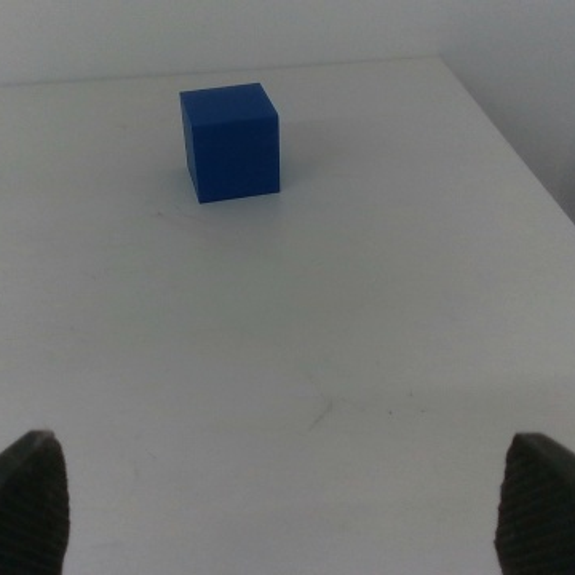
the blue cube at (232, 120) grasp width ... 2.2 in.
